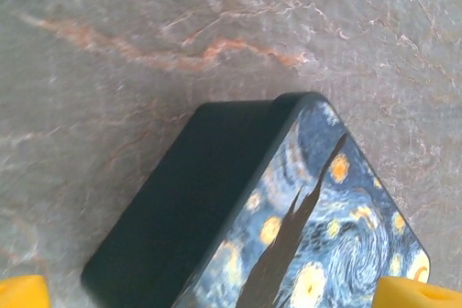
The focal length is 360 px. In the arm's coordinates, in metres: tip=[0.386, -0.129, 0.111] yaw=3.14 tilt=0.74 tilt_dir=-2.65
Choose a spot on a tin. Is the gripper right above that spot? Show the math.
Tin: at (192, 214)
Going straight down, the gripper lands at: (82, 213)
Gap right in the picture ≈ 0.026 m
Gap up in the picture ≈ 0.006 m
Picture right, in the arm's axes = (cos(yaw), sin(yaw)) = (cos(3.14), sin(3.14)) = (-1.000, 0.002)
Picture up, in the arm's axes = (-sin(yaw), cos(yaw)) = (-0.002, -1.000)
Move = gap right · picture right + gap up · picture up = 0.026 · (-1.000, 0.002) + 0.006 · (-0.002, -1.000) = (-0.026, -0.006) m
Target = tip + move = (0.386, -0.129) + (-0.026, -0.006) = (0.360, -0.135) m
Length of the move = √((-0.026)² + (-0.006)²) = 0.027 m
Lined up (within 0.02 m)? 0.027 ≥ 0.02, so no
